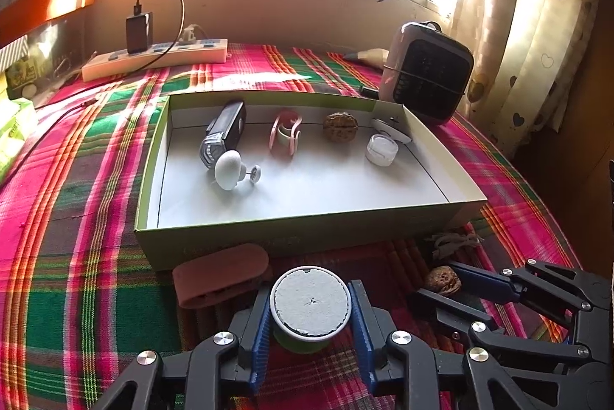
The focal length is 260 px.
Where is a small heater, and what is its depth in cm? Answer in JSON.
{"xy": [427, 73], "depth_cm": 27.0}
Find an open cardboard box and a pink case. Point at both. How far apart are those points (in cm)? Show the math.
Open cardboard box: at (310, 225), depth ≈ 12.9 cm
Pink case: at (221, 275), depth ≈ 11.1 cm
Difference in the image plane ≈ 4.6 cm
Depth difference = 12.9 − 11.1 = 1.8 cm
Straight-line distance = √(difference in the image plane² + depth difference²) = √(4.6² + 1.8²) = 4.9 cm
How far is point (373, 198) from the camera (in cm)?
19.8
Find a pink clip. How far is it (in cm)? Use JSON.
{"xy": [284, 132], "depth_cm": 21.0}
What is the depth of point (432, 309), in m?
0.129
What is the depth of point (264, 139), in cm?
21.5
